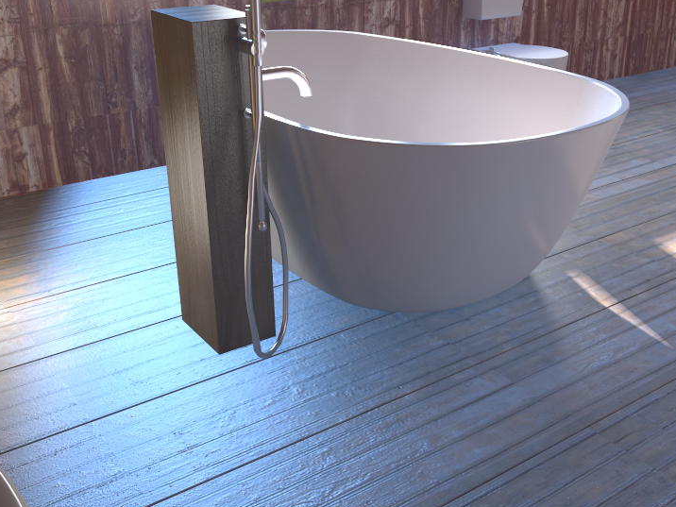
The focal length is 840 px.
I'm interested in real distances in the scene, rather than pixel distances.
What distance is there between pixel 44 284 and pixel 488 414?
162cm

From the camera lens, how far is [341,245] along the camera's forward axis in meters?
2.47

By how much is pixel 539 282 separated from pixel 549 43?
9.62 ft

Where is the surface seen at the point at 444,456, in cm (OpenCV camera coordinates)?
(26, 49, 202)

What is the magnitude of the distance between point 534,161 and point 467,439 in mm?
757

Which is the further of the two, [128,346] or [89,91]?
[89,91]

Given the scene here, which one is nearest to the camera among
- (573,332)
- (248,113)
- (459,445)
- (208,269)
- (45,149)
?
(459,445)

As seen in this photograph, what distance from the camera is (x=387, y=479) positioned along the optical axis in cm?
195

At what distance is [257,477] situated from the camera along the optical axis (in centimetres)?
197

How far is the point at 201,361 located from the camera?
245cm

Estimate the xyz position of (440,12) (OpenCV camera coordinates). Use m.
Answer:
(0.59, -1.38, 4.75)

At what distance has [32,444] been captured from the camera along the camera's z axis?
2.11m

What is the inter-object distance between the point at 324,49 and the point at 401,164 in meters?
1.75

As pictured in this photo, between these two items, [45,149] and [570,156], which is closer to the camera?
[570,156]

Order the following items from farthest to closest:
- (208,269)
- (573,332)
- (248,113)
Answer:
(573,332) → (208,269) → (248,113)

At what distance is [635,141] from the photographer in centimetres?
440

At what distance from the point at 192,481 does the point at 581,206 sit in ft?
7.26

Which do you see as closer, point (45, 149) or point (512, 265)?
point (512, 265)

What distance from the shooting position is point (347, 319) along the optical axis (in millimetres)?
2656

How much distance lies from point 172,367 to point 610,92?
1614 mm

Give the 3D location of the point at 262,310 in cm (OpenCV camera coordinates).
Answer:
(-22, 17, 251)

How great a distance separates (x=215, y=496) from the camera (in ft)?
6.28

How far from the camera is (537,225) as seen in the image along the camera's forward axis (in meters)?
2.46
